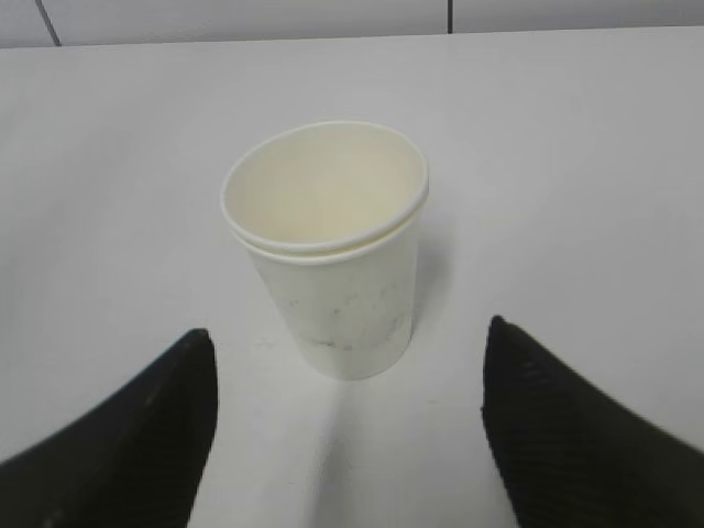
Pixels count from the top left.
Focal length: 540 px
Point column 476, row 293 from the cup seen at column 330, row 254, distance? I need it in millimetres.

105mm

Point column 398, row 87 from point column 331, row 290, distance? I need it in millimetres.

265mm

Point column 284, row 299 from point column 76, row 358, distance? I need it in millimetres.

122mm

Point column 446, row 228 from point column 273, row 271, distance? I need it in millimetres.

129mm

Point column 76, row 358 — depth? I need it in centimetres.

25.0cm

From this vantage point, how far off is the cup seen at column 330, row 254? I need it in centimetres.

16.4cm

